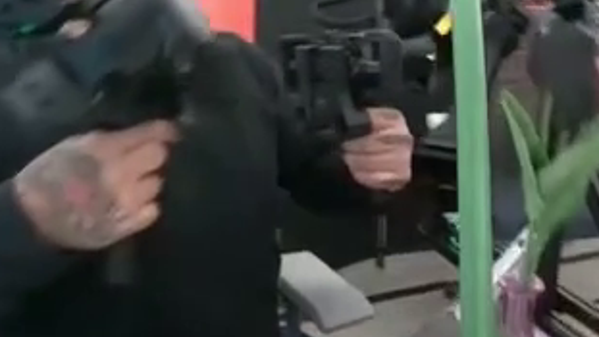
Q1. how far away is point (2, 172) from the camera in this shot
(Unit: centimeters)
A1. Point (2, 172) sits about 57.4 centimeters away.

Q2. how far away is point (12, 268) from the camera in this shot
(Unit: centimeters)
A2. Point (12, 268) sits about 47.7 centimeters away.

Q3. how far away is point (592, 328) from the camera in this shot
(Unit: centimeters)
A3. Point (592, 328) sits about 62.4 centimeters away.

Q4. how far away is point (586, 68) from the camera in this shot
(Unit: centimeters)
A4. Point (586, 68) sits about 31.0 centimeters away.

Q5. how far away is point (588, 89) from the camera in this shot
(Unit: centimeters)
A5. Point (588, 89) sits about 31.4 centimeters away.

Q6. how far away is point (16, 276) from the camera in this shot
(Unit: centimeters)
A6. Point (16, 276) sits about 47.9 centimeters away.

